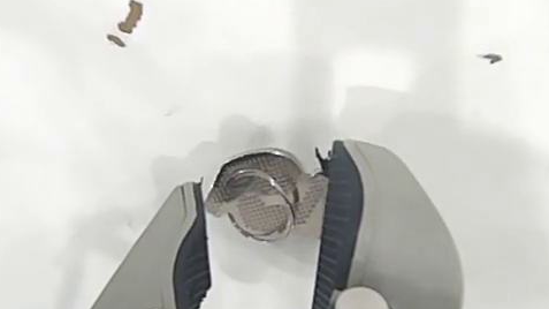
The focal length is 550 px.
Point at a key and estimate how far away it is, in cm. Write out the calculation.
Position in the image: (262, 200)
Endpoints: (252, 239), (288, 153)
Span in the image = √((288 − 252)² + (239 − 153)²) = 93 px
Real span ≈ 2.2 cm
Distance = focal length × real span / span in the image = 550 × 2.2 / 93 = 13.0 cm
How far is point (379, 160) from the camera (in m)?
0.113
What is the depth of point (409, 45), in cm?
11.2
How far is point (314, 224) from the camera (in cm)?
13.7
